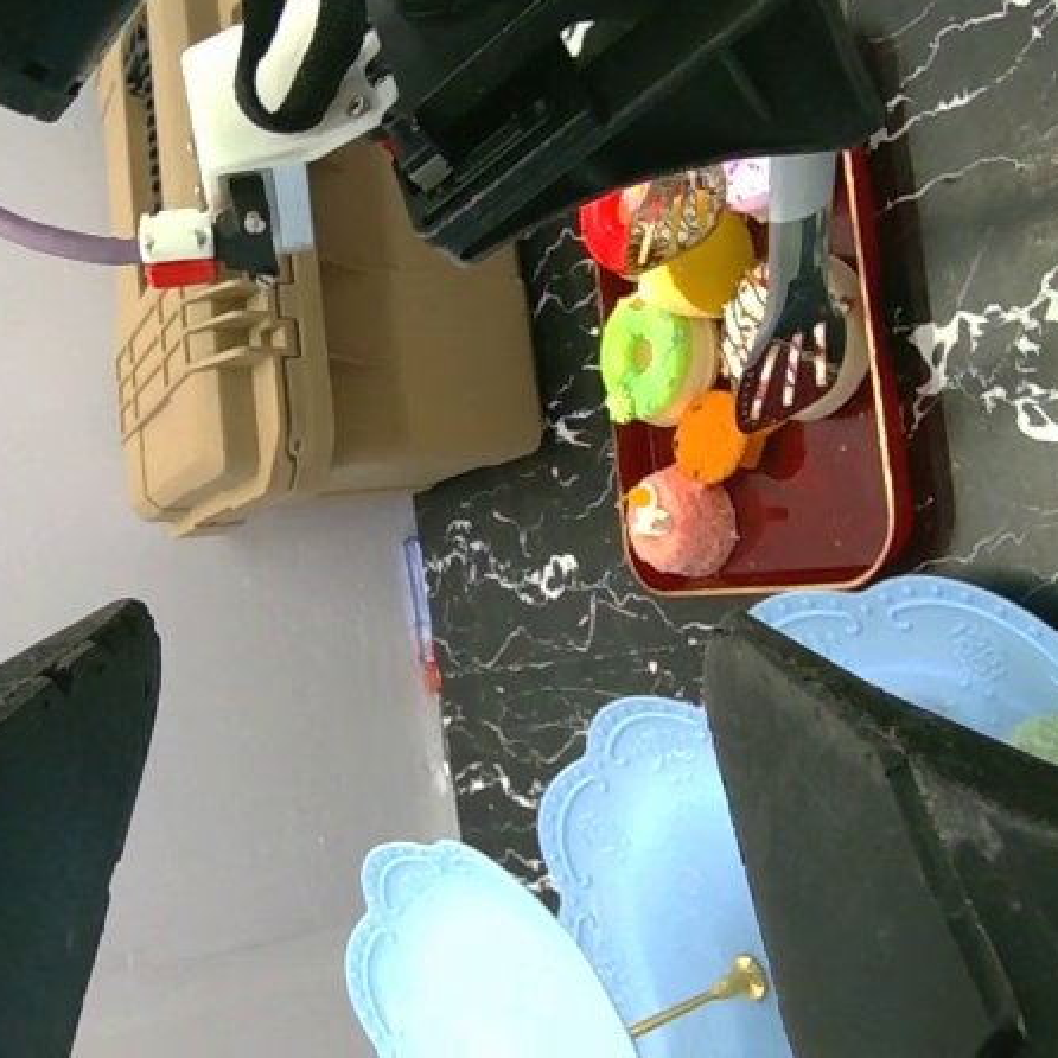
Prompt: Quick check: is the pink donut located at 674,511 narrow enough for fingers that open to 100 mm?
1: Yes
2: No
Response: 1: Yes

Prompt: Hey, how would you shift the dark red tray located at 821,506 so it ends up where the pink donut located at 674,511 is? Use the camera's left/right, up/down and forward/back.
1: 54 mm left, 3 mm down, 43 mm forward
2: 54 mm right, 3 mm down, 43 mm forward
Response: 1: 54 mm left, 3 mm down, 43 mm forward

